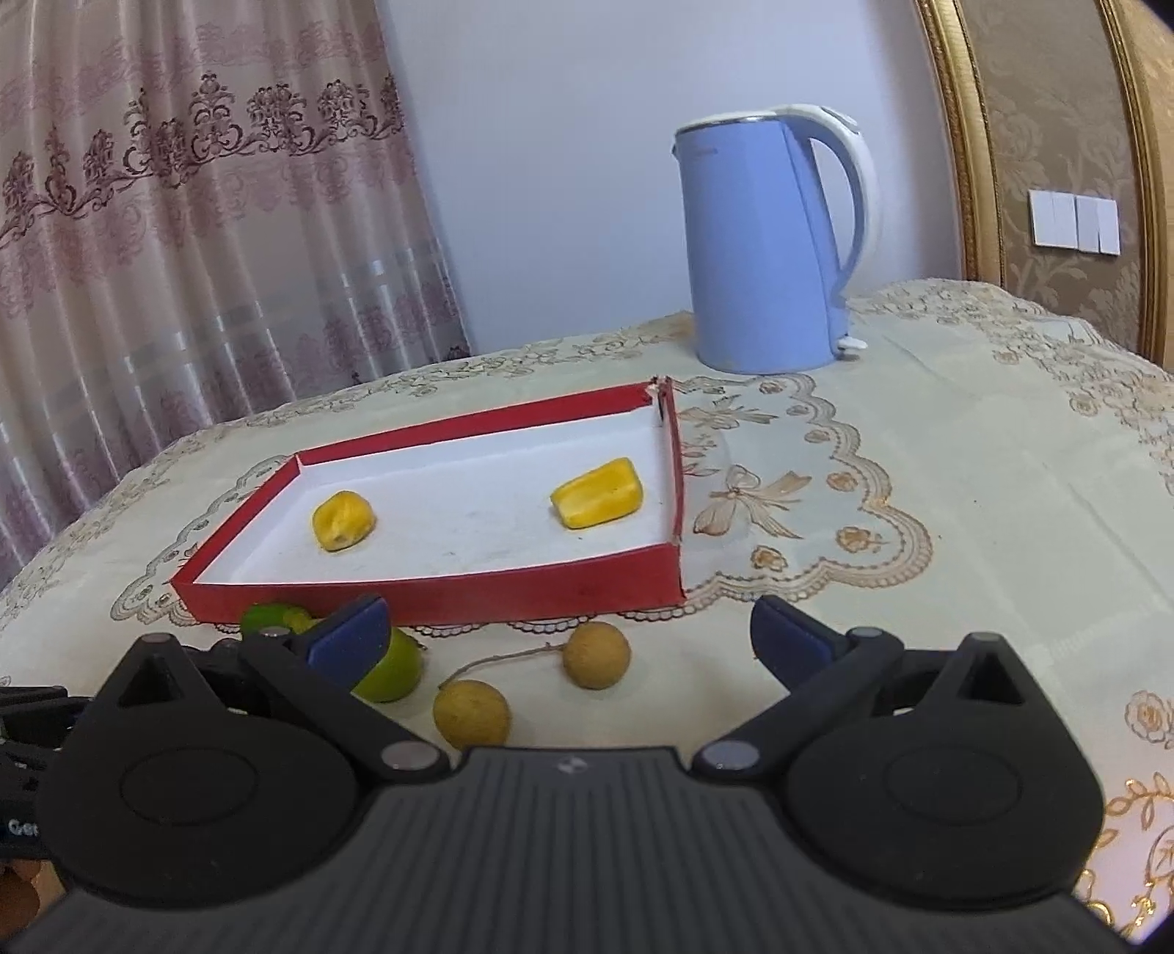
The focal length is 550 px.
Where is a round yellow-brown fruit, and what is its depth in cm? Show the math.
Location: (596, 654)
Opposite edges: (569, 639), (624, 673)
Size in the image = √((624 − 569)² + (673 − 639)²) = 65 px
True size ≈ 2.5 cm
Distance from the camera = focal length × true size ÷ size in the image = 550 × 2.5 ÷ 65 = 21.2 cm
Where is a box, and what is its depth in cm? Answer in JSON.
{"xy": [467, 541], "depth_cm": 31.9}
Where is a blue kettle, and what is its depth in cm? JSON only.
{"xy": [768, 279], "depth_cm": 42.4}
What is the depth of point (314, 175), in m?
1.11
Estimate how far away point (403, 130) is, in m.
1.24
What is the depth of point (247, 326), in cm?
101.6
